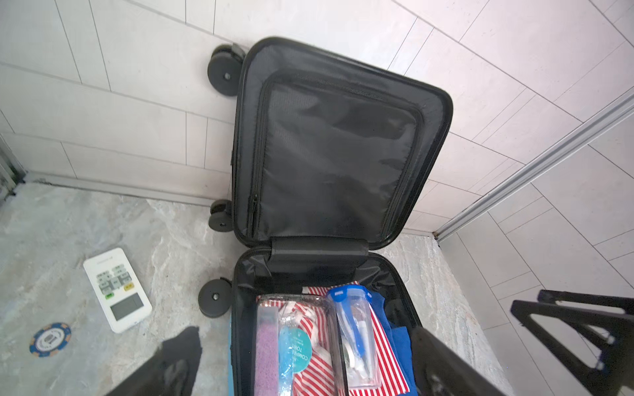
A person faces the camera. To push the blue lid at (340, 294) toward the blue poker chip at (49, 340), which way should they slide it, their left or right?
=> right
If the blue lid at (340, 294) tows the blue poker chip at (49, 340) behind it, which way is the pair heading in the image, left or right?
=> right
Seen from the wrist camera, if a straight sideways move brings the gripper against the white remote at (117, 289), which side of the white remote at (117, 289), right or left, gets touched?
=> right
